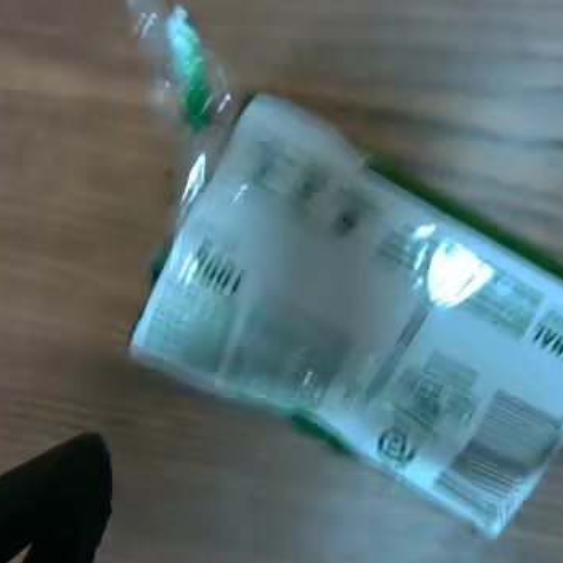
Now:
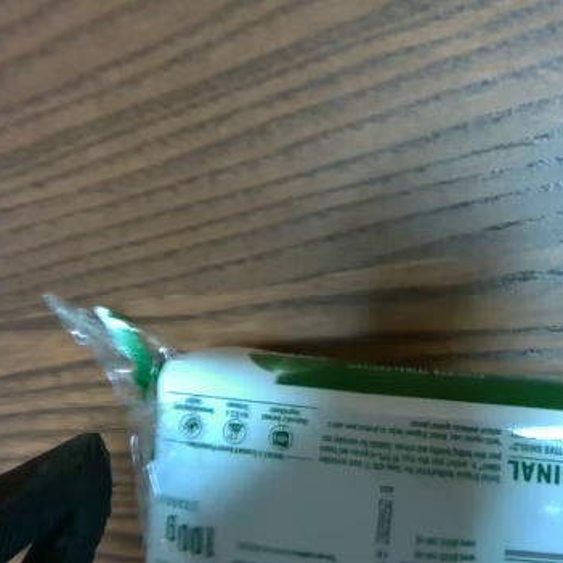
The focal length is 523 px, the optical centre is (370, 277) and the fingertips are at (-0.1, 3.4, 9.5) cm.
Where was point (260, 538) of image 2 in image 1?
[289, 296]
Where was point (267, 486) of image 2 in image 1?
[314, 257]
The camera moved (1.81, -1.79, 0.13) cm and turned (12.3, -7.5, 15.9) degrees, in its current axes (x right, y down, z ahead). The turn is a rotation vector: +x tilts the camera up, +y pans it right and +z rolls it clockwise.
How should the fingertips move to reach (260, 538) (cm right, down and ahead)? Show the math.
Same point in image 1: (289, 296)
Lens distortion: small
Without the rotation = (289, 296) rotated by (-12.3, 7.5, -15.9) degrees = (380, 422)
Shift in x = 380 - 260 = 120 px
Pixels from centre = 380 - 370 = 10 px
Depth = (focal length * move right - pixels from centre * move ahead) / shift = (523 * 1.81 - 10 * 0.13) / 120 = (946.63 - 1.3) / 120 = 945.33 / 120 = 7.9 cm
Right of the camera = (x - centre x) * depth / focal length = (260 - 370) * 7.9 / 523 = -1.7 cm
Down from the camera = (y - centre y) * depth / focal length = (538 - 277) * 7.9 / 523 = 3.9 cm
Offset = (right, down, depth) - fingertips = (-1.7, 3.9, 7.9) - (-0.1, 3.4, 9.5) = (-1.6, 0.5, -1.6) cm
Between the fingers? yes
